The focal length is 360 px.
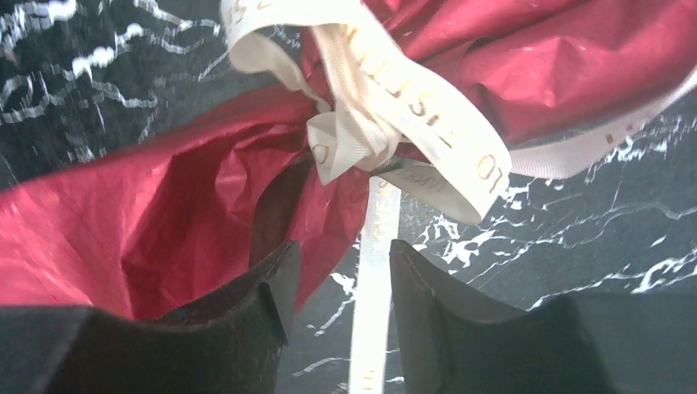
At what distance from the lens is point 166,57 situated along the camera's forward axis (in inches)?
8.73

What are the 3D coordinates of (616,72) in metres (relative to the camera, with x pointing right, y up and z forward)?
(0.095, 0.046, 0.125)

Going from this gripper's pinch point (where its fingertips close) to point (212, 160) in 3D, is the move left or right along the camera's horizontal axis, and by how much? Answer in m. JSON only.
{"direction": "left", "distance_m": 0.057}

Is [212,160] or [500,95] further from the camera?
[212,160]

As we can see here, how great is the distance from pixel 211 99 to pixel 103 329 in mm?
216

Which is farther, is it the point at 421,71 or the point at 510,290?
the point at 510,290

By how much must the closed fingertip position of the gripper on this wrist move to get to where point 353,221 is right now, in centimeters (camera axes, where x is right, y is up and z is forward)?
(1.0, 0.7, 3.6)

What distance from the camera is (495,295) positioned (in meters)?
0.26

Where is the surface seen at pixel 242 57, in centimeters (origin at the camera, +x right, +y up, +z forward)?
(-4.0, 5.3, 13.1)

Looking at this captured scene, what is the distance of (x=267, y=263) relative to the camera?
0.366 ft

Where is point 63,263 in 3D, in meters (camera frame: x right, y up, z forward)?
(-0.119, -0.026, 0.147)

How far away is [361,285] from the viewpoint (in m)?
0.26

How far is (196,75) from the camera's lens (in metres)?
0.22

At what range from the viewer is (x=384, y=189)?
241 mm

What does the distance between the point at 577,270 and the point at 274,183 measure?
0.23 m

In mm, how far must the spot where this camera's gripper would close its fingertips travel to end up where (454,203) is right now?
57

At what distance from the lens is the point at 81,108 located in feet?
0.75

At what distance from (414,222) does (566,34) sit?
144 millimetres

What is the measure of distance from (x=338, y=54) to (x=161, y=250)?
0.387 feet

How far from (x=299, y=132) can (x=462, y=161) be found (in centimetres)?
8.1

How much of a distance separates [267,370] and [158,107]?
201 millimetres

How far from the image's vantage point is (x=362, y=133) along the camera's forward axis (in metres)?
0.13

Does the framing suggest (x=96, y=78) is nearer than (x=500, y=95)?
No

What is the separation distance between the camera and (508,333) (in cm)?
4.5

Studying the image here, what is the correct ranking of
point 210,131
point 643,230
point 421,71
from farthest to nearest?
point 643,230 → point 210,131 → point 421,71

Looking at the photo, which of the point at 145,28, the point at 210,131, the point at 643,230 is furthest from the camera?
the point at 643,230

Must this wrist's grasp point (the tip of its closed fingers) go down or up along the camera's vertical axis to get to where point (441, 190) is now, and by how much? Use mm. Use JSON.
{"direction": "up", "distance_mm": 22}
